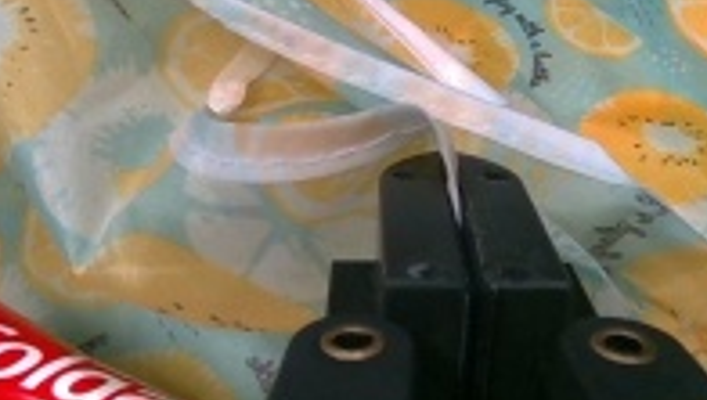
measured depth of pixel (694, 45) ... 0.240 m
farther one between pixel (268, 333) and pixel (492, 372) ... Pixel (268, 333)
distance pixel (218, 369) to pixel (492, 372) ... 0.123 m
distance from camera to pixel (683, 365) ... 0.067 m
estimated depth of pixel (218, 369) ... 0.190 m
